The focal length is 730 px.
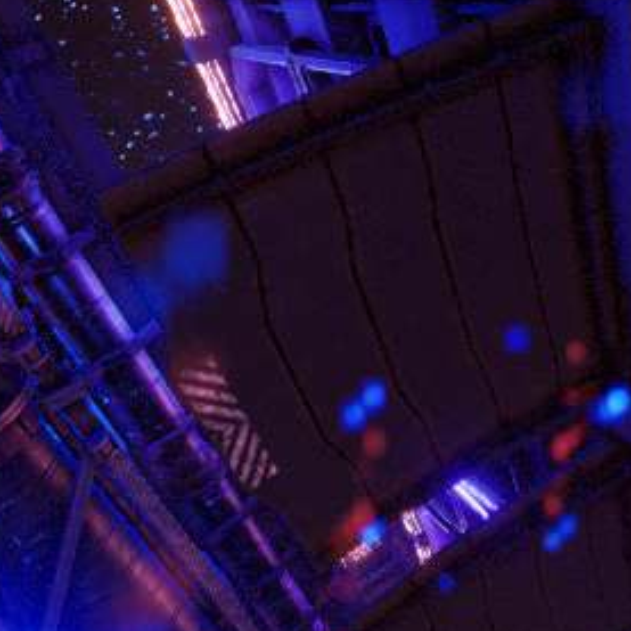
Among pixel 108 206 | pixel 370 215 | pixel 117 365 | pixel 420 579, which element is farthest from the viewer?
pixel 117 365

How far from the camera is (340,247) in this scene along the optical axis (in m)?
6.58

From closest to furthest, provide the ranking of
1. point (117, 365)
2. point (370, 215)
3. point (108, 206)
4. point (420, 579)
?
point (108, 206) < point (370, 215) < point (420, 579) < point (117, 365)

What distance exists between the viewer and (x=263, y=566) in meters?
13.2

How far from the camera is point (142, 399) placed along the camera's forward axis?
11.5 m

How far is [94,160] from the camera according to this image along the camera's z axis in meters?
11.4

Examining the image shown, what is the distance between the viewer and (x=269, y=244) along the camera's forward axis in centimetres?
633

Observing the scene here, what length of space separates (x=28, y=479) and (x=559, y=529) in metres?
6.08

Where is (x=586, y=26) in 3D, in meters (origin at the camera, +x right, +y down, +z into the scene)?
(2.25, -2.32, 6.27)

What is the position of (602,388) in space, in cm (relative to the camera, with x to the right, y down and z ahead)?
(338, 82, 820)

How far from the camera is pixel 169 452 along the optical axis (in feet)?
39.2

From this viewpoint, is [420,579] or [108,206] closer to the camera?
[108,206]

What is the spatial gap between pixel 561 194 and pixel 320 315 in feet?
8.76

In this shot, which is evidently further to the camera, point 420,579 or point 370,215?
point 420,579

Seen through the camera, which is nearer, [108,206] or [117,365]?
[108,206]

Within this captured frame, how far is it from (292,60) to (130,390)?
5.25 meters

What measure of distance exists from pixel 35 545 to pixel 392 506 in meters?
3.61

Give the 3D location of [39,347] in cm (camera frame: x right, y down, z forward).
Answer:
(-234, 37, 719)

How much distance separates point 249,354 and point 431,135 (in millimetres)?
2413

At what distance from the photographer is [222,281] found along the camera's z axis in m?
6.23

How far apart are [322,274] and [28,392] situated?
320cm

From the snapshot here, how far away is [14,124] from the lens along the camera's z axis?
11.0m

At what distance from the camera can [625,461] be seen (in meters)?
8.55
